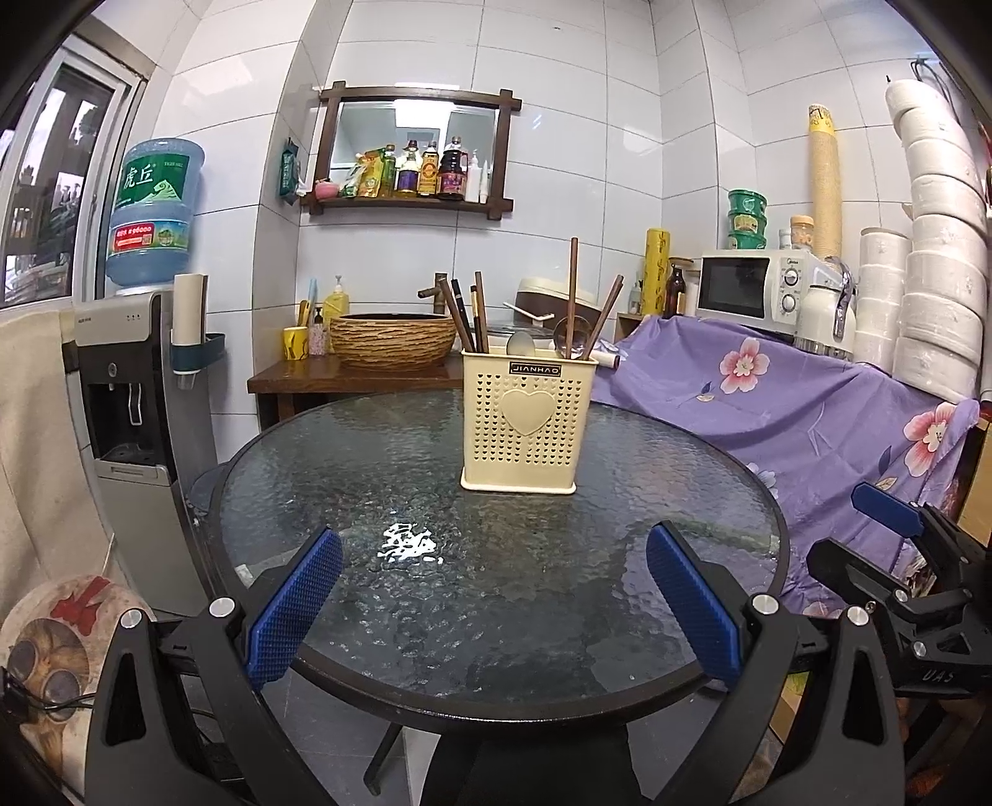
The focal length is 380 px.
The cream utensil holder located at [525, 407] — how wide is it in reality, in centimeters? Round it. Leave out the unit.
13

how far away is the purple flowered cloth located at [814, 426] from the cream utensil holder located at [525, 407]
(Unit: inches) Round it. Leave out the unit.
27

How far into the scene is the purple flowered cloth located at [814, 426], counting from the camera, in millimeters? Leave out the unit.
600

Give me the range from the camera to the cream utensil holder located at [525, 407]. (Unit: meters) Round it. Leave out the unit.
0.40

